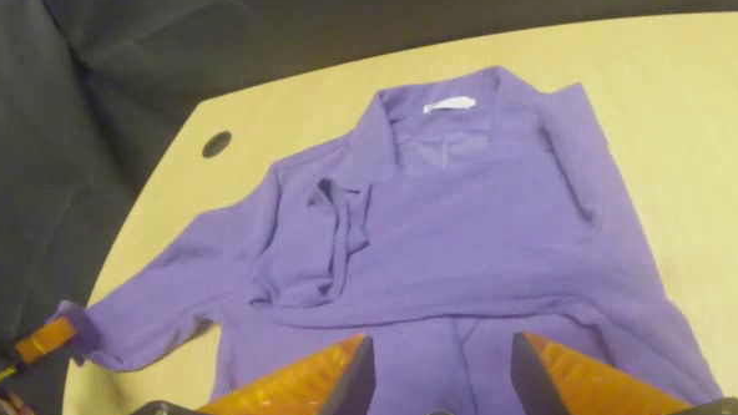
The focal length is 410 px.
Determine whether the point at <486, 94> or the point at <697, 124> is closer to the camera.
point at <697, 124>
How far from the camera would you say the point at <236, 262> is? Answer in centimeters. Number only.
38.8
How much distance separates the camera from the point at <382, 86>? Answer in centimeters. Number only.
50.7
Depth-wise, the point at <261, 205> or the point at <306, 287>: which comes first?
point at <306, 287>
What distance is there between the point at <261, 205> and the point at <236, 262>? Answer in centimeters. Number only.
7.8
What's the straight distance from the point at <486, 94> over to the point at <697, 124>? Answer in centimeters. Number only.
22.1
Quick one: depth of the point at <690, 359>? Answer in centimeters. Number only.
15.8
